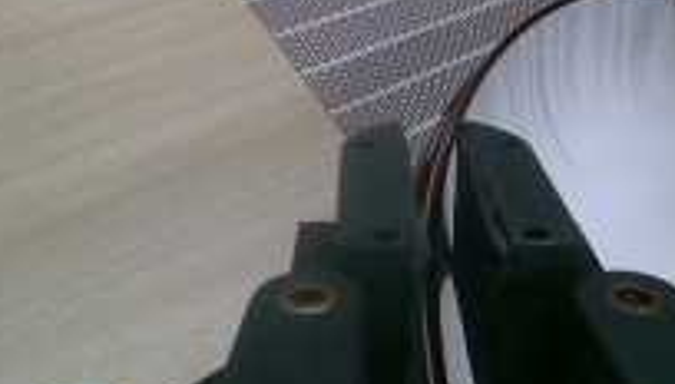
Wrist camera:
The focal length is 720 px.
Tell me how far into the scene point (x=600, y=246) sits, measured from the camera.
About 0.165 metres from the camera.
What distance is point (x=355, y=213) from the camera at?
0.084 metres, roughly.
how far away is point (x=44, y=150) from the camera in this shot
It's about 0.148 metres away.
